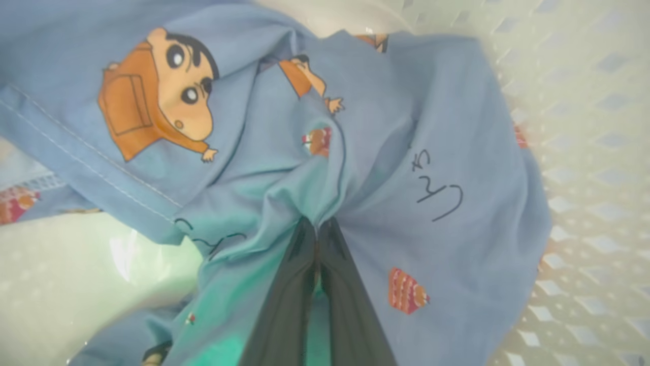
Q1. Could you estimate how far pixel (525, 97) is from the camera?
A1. That's 0.155 m.

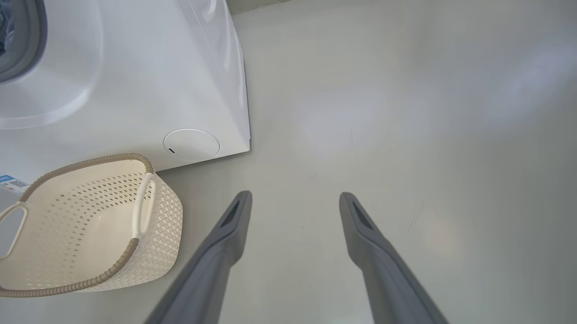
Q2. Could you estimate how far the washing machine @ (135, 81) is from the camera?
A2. That's 0.316 m.

